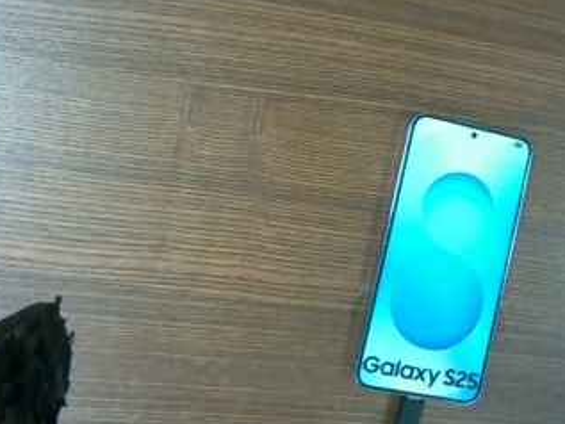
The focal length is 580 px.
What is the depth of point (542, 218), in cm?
32.8
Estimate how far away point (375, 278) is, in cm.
30.9
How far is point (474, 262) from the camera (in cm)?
31.0
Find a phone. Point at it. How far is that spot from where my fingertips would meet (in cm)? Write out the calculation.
Where the fingertips would meet: at (343, 340), depth ≈ 9.5 cm
Phone: at (460, 187), depth ≈ 31.0 cm
Ahead = object depth - fingertip depth = 31.0 - 9.5 = 21.5 cm
Right of the fingertips ≈ 6.1 cm
Down from the fingertips ≈ -0.6 cm
Straight-line distance = sqrt(ahead^2 + right^2 + down^2) = sqrt(21.5^2 + 6.1^2 + (-0.6)^2) = 22.4 cm
